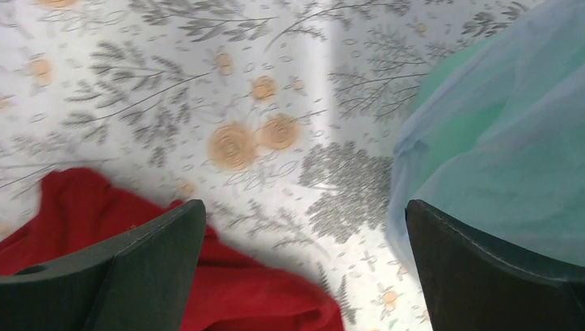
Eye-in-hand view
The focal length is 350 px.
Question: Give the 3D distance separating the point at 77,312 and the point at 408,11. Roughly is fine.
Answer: 0.30 m

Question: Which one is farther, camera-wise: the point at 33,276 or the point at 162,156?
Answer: the point at 162,156

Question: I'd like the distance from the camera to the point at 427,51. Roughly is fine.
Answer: 0.29 m

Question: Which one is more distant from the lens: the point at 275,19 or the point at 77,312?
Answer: the point at 275,19

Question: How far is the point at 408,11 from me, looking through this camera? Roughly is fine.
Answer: 0.29 m

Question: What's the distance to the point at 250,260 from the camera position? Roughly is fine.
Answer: 0.29 m

